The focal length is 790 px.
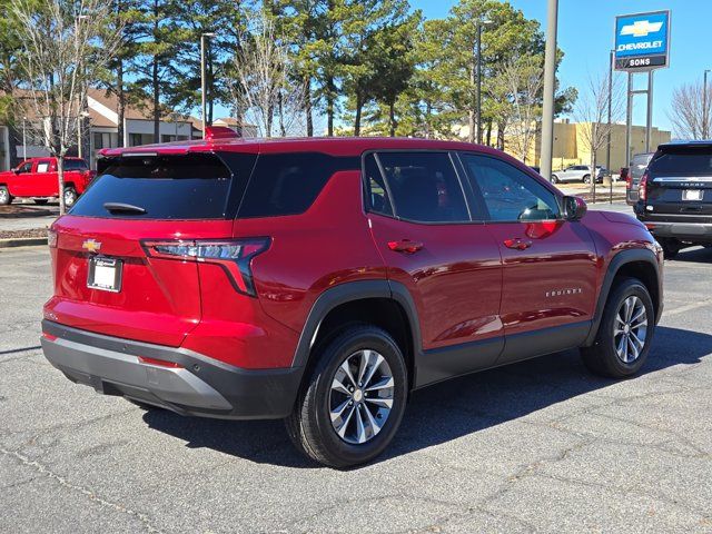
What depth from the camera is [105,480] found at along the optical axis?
397 centimetres

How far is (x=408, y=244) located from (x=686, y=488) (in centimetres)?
187

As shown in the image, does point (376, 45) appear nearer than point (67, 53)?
No

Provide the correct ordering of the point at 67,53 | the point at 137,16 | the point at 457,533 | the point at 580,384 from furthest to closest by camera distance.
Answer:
1. the point at 137,16
2. the point at 67,53
3. the point at 580,384
4. the point at 457,533

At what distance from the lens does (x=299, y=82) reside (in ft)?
132

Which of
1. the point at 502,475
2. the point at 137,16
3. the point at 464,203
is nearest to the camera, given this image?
the point at 502,475

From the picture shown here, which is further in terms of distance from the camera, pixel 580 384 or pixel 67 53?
pixel 67 53

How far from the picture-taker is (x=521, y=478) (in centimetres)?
400

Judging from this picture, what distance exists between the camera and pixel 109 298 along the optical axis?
4023 mm

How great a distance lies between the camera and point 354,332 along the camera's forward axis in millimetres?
4094

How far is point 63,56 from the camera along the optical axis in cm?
1886

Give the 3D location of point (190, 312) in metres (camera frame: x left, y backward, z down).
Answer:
(0.78, -3.72, 0.21)

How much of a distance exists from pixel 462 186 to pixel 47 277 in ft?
27.3

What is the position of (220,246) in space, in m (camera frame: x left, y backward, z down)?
(0.63, -3.66, -0.10)

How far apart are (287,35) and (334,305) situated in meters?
36.5

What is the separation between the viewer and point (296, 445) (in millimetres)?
4078

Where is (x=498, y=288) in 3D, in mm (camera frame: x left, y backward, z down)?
(-879, -4828, 133)

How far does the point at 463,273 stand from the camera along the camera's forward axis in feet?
15.0

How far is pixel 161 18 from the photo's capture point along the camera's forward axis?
126 ft

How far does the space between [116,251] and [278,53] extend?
101 feet

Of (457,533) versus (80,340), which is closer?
(457,533)

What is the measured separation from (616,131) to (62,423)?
79.9 metres

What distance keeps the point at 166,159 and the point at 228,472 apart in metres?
1.66
